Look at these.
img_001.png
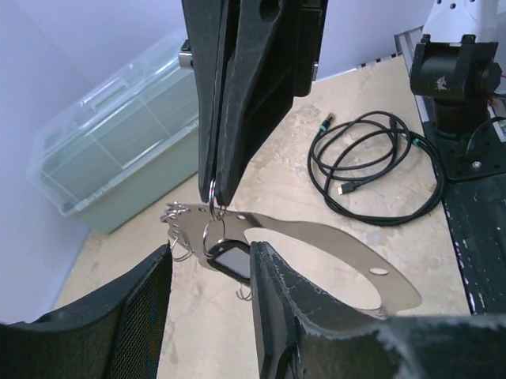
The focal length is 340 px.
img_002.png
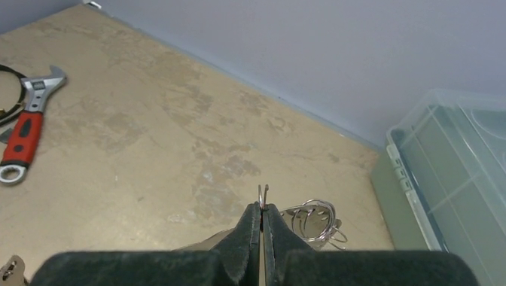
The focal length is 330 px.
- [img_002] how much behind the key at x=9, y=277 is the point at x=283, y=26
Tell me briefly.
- It's 38.6 cm farther away.
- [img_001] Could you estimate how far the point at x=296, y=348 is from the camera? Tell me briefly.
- 6.4 cm or so.
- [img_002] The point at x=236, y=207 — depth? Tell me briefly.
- That's 51.0 cm.
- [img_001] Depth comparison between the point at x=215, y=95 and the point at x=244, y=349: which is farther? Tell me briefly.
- Farther: the point at x=244, y=349
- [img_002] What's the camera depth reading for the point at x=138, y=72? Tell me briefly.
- Close to 67.6 cm.
